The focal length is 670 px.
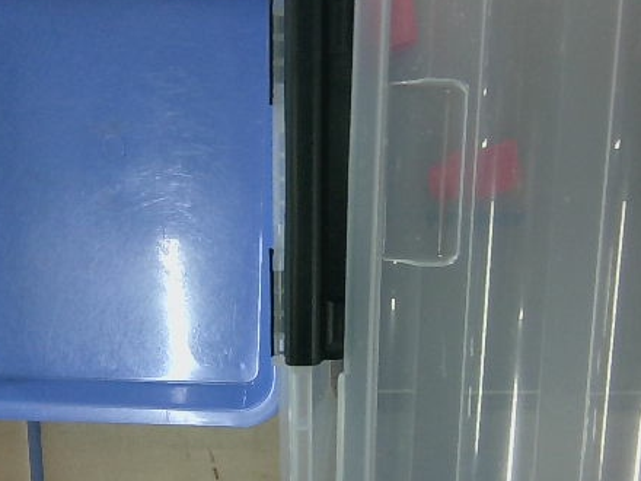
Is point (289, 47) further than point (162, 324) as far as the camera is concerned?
No

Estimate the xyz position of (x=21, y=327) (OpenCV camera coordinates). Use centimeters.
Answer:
(-22.1, 6.4, 49.2)

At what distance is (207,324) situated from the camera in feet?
1.616

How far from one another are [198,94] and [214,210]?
82mm

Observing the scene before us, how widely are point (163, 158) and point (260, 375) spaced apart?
0.564 ft

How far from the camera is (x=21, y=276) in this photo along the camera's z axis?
1.601 feet

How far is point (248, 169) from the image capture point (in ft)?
1.584

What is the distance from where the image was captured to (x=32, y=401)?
0.475 meters

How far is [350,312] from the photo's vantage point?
0.324 meters

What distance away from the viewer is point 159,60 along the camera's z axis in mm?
476

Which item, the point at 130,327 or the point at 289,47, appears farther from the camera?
the point at 130,327

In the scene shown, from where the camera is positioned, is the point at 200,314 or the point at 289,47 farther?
the point at 200,314

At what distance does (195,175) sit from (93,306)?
4.82 inches

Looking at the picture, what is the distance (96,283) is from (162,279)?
4.8 cm

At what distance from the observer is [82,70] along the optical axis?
47.6 cm

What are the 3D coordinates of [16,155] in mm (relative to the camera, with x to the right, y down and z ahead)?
(-216, -60, 481)

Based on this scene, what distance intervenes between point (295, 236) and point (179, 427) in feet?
0.823

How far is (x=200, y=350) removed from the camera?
1.622ft

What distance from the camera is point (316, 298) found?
0.316 meters

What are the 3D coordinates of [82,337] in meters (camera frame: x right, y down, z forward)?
(-0.176, 0.072, 0.493)

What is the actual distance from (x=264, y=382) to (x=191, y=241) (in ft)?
0.381
